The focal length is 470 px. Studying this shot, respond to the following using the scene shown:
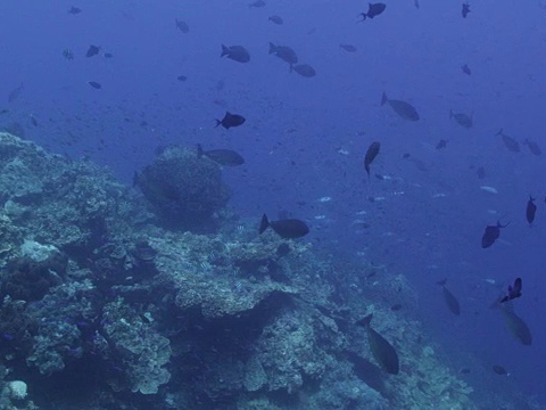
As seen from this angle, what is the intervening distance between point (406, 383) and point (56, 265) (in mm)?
9583

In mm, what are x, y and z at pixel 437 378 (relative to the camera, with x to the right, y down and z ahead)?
(5165, 5455, 14406)

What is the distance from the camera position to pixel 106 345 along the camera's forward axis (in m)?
7.14

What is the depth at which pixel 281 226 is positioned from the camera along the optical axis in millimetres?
6871

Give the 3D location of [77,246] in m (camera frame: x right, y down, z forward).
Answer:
(-4.16, 0.89, 10.34)

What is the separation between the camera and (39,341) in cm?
673

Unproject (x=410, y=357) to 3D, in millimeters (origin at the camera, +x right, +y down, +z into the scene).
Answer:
(4318, 4785, 14495)

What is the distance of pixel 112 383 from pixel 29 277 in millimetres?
2147

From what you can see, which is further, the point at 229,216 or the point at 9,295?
the point at 229,216

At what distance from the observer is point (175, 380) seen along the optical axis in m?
8.47

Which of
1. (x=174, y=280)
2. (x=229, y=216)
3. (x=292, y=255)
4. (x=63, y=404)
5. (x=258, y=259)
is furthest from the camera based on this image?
(x=229, y=216)

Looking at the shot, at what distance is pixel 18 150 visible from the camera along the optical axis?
47.6 feet

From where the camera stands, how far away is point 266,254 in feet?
38.4

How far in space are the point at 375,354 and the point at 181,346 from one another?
4.80 metres

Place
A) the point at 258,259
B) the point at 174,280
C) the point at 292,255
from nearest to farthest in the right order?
the point at 174,280
the point at 258,259
the point at 292,255

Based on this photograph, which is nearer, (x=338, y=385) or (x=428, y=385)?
(x=338, y=385)

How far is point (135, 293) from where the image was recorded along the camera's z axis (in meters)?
9.41

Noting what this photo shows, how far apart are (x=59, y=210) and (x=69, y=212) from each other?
1.64 feet

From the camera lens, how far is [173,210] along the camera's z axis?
14.3 m

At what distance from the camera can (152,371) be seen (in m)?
7.82

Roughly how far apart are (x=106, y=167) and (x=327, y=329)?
11.8 meters

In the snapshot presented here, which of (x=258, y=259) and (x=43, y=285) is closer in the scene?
(x=43, y=285)

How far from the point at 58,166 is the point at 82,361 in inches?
377
